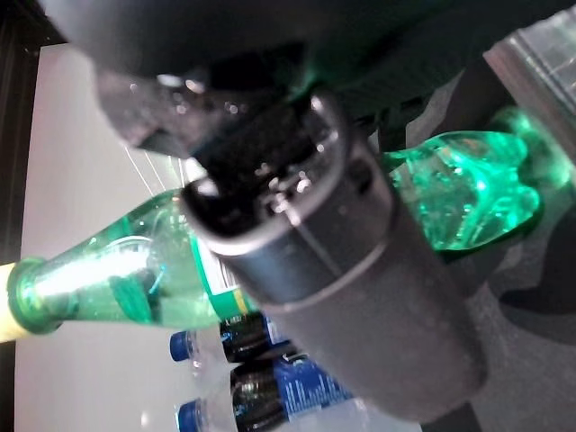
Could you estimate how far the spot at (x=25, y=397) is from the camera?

22.2 in

